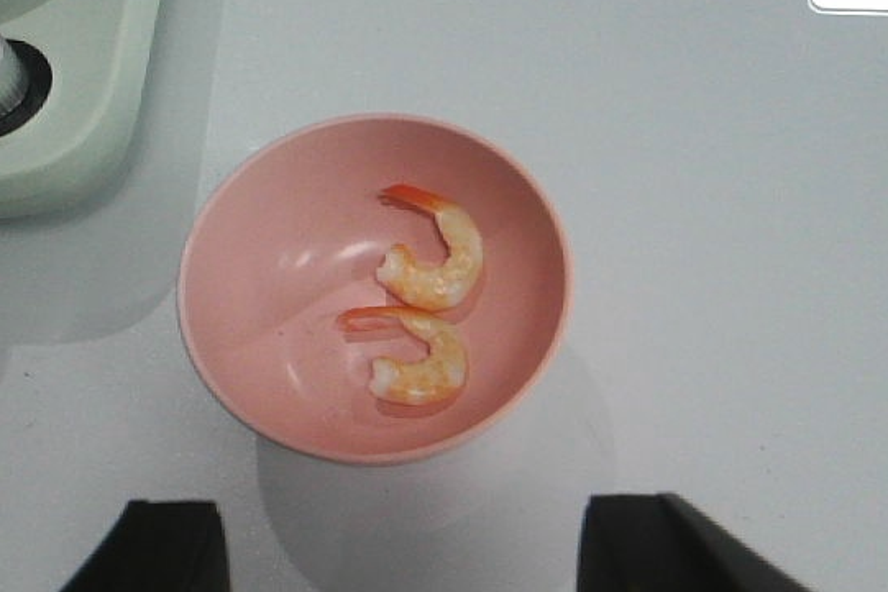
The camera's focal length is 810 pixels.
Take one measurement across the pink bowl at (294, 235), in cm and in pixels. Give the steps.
Physical span ≈ 13.1 cm
Edges: (179, 289), (568, 289)
Apparent span = 568 − 179 = 389 px
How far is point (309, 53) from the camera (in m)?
0.398
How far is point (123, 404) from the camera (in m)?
0.326
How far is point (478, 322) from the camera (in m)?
0.316
